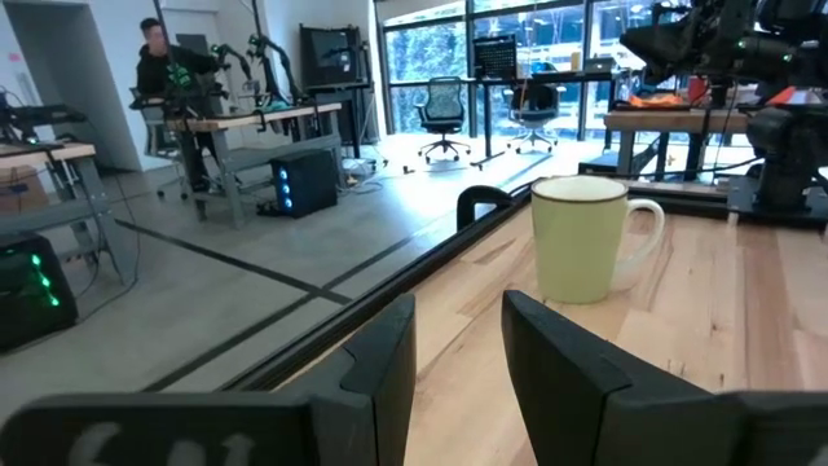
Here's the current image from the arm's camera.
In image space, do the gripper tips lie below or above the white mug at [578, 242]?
In the picture, the gripper tips are below the white mug at [578, 242].
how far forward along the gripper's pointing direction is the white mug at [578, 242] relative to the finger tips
I'd say 28.7 centimetres.
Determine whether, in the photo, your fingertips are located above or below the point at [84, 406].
In the photo, the fingertips are above the point at [84, 406].
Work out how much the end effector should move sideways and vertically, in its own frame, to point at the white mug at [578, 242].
It's 14.6 centimetres to the right and 8.9 centimetres down in the gripper's frame.
